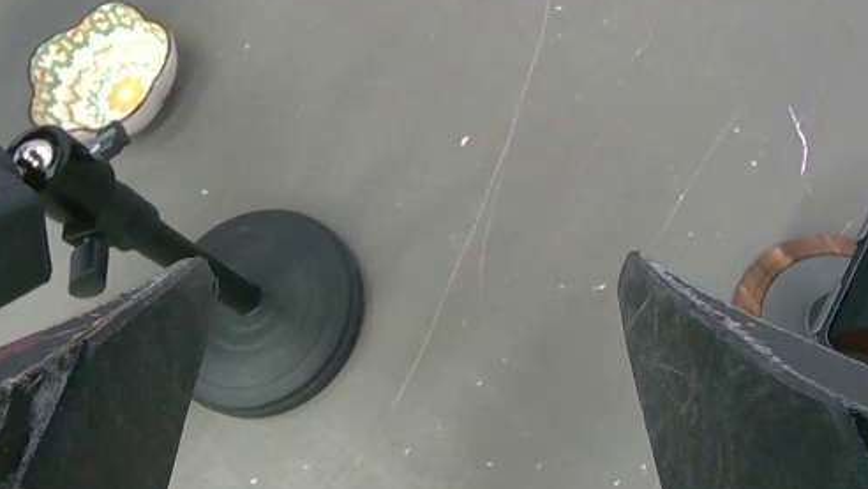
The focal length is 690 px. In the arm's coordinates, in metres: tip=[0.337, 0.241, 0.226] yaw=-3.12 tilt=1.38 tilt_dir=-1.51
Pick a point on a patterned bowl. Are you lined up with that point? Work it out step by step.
Patterned bowl: at (103, 73)
Spot straight below the gripper: (497, 430)
Offset right in the image ≈ -0.252 m
Offset up in the image ≈ 0.230 m
Image right, in the arm's axes = (cos(yaw), sin(yaw)) = (cos(-3.12), sin(-3.12)) = (-1.000, -0.022)
Image up, in the arm's axes = (-sin(yaw), cos(yaw)) = (0.022, -1.000)
Move = offset right * image right + offset up * image up = -0.252 * (-1.000, -0.022) + 0.230 * (0.022, -1.000) = (0.257, -0.224) m
Target = tip + move = (0.337, 0.241) + (0.257, -0.224) = (0.594, 0.017) m
Distance to move = sqrt(0.257^2 + (-0.224)^2) = 0.341 m
Lined up (within 0.02 m)? 0.341 >= 0.02, so no
